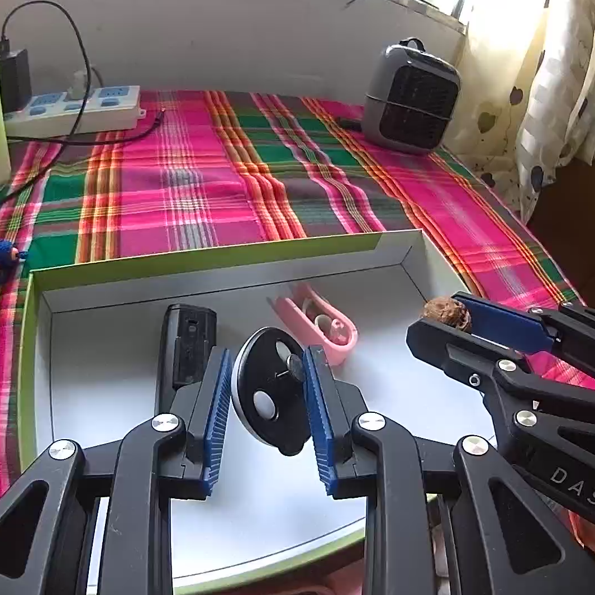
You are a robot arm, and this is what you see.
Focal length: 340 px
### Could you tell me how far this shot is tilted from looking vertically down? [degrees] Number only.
41

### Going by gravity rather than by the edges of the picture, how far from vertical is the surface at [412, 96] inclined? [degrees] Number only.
6

